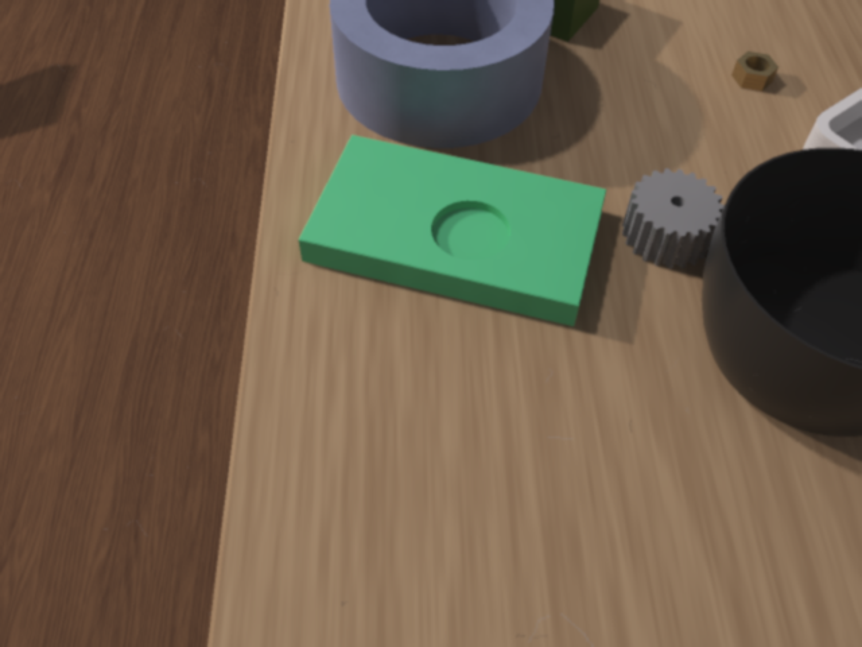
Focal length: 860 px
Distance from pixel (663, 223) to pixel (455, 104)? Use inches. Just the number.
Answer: 4
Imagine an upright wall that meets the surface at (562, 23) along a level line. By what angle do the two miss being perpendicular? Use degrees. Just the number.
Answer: 90
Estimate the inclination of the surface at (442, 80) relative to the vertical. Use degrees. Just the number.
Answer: 0
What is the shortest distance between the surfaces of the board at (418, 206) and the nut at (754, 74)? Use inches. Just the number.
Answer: 5
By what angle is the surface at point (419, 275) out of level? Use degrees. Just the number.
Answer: 89
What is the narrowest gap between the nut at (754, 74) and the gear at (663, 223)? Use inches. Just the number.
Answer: 4
